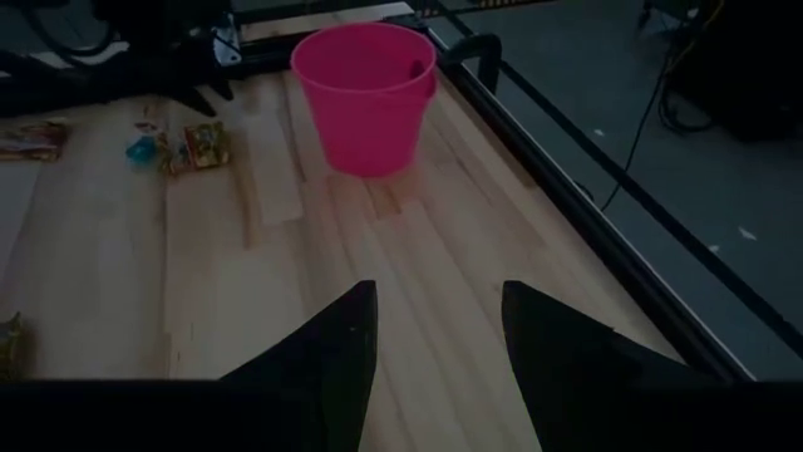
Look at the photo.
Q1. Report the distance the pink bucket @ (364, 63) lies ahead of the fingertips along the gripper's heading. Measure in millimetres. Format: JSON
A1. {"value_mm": 415}

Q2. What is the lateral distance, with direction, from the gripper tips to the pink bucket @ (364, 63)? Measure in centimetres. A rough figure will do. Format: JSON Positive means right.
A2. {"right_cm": -6}

